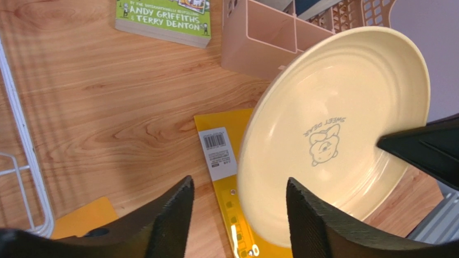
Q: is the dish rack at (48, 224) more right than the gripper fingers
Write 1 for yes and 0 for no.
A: 0
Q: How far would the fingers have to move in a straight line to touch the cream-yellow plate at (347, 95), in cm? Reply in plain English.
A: From the fingertips, the distance to the cream-yellow plate at (347, 95) comes to 13.0 cm.
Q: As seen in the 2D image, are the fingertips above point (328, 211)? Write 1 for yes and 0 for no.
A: 1.
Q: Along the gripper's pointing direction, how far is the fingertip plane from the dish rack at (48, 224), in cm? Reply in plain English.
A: For the fingertips to be even with the dish rack at (48, 224), the arm must advance 1.1 cm.
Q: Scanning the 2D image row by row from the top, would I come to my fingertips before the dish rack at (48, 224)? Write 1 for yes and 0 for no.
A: 1.
